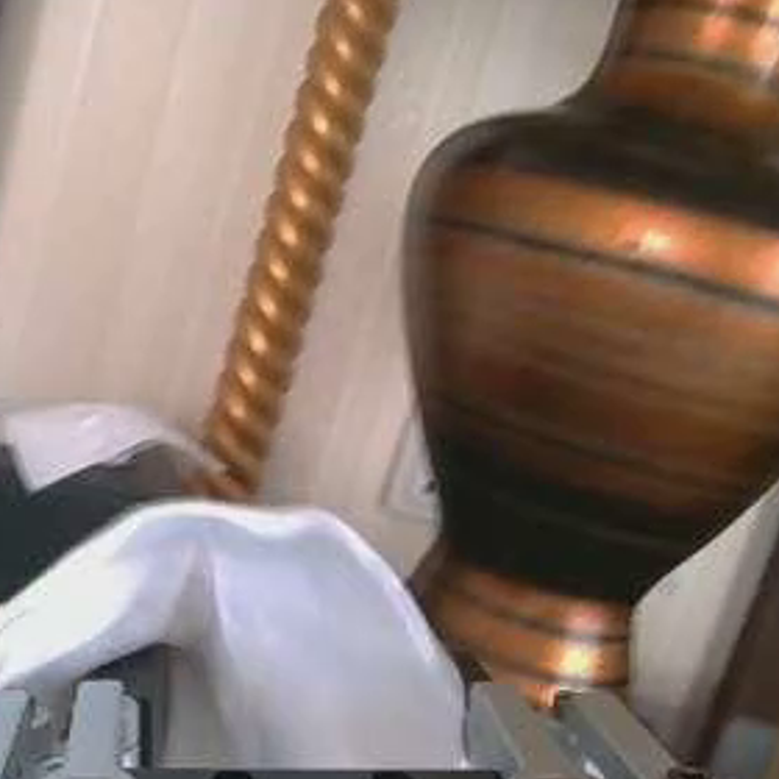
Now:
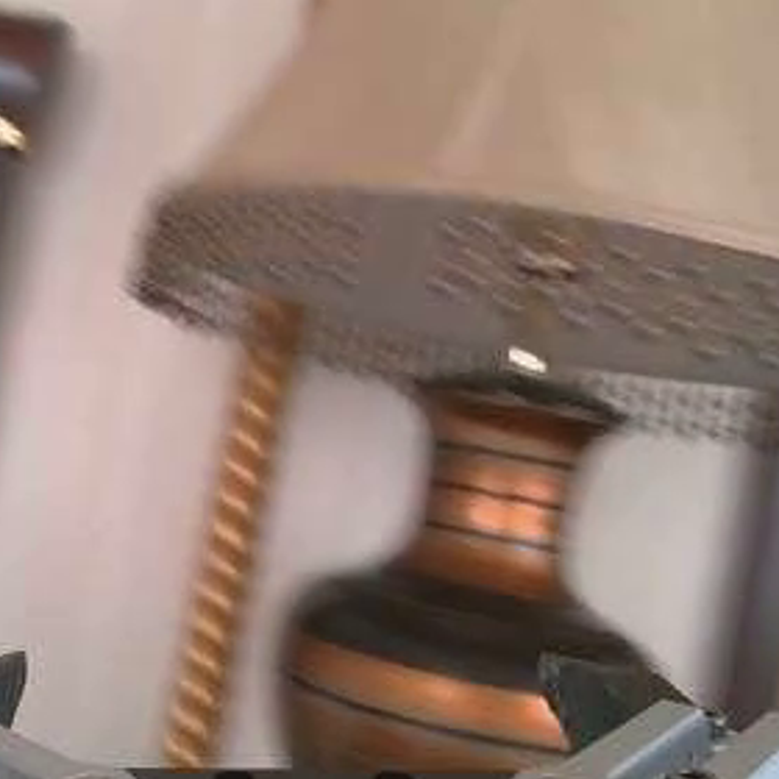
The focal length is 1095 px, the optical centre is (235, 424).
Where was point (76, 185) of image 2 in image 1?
out of view
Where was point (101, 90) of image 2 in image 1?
out of view
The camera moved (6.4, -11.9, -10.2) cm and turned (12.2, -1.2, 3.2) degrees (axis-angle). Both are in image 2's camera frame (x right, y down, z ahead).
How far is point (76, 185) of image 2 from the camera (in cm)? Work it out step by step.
In image 1: out of view, so can't triangulate
Estimated depth ≈ 77.4 cm
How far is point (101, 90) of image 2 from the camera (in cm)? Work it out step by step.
In image 1: out of view, so can't triangulate
Estimated depth ≈ 77.4 cm
